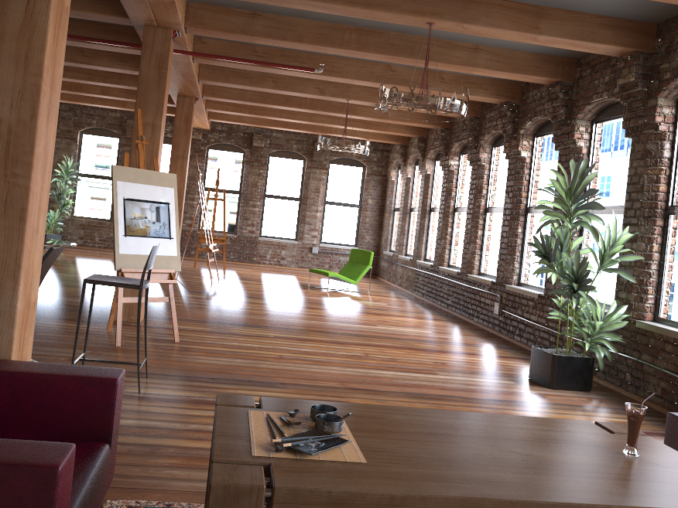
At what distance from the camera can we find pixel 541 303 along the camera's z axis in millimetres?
8143

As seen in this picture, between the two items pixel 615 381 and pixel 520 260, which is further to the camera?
pixel 520 260

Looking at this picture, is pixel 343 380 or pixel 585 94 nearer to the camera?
pixel 343 380

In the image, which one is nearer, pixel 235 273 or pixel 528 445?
pixel 528 445

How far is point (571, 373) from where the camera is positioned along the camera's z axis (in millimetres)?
6225

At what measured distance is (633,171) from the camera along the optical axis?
6.49 m

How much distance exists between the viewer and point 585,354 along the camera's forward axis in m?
6.41

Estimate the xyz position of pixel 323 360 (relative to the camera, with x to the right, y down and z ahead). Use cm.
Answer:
(-15, 97, 631)

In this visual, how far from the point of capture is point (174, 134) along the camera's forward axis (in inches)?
445

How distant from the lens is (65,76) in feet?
36.0

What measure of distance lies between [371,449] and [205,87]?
9955 millimetres

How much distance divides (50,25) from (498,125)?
797 cm

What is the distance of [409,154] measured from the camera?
1476 cm

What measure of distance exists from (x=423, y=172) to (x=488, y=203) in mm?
3275

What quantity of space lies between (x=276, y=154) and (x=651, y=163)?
1125 centimetres

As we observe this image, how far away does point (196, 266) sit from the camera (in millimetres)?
14505

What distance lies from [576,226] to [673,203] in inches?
34.3

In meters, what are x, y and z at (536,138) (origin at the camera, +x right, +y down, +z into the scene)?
(2.61, -1.52, 9.04)

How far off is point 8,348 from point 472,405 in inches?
139

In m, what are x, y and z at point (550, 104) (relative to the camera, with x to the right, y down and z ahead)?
(2.42, -1.71, 7.82)

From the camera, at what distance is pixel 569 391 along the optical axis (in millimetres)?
6199

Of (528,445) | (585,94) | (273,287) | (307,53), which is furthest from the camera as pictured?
(273,287)

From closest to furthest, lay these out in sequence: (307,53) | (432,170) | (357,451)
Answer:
1. (357,451)
2. (307,53)
3. (432,170)
